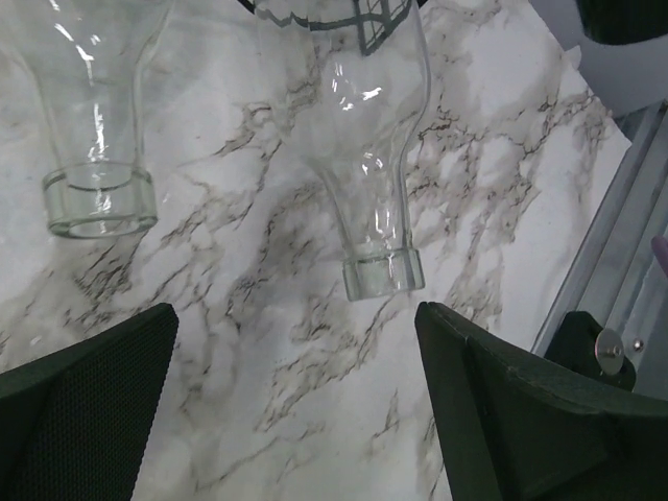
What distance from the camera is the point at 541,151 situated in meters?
0.31

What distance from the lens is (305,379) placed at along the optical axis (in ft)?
0.67

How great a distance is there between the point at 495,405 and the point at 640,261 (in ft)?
1.05

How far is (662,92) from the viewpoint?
0.37 m

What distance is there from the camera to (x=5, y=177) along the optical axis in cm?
16.0

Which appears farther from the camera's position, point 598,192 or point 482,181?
point 598,192

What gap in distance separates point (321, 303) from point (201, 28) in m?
0.14

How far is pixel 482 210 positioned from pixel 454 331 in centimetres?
17.4

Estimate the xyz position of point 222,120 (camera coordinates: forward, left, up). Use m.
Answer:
(0.203, 0.051, 0.059)

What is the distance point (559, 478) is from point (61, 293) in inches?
6.58

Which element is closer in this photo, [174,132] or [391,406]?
[174,132]

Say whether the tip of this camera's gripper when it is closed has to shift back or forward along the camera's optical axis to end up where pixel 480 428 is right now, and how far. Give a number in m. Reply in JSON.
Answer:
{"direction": "back", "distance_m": 0.051}

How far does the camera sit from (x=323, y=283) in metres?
0.22

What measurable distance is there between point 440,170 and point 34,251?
0.20 metres

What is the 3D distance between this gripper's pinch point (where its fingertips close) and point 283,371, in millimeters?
63

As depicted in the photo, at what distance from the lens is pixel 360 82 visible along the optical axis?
24.3cm

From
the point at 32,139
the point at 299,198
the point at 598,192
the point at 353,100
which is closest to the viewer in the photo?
the point at 32,139

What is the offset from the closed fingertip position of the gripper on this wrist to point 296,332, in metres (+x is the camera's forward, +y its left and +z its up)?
(0.058, 0.004, -0.017)

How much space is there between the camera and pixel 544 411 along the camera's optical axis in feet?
0.23

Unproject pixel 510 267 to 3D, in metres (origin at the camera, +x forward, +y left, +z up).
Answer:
(0.278, -0.107, -0.011)

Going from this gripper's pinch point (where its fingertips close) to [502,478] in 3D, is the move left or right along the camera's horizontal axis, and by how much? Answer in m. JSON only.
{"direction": "right", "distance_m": 0.045}

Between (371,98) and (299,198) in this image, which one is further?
(371,98)

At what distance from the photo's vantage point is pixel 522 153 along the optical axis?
298mm

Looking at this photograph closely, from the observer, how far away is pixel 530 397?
7.6 cm

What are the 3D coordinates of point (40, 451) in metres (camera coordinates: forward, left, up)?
(0.074, 0.050, -0.034)

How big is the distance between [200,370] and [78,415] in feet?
0.33

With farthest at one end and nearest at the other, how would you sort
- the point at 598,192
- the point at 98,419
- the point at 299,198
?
1. the point at 598,192
2. the point at 299,198
3. the point at 98,419
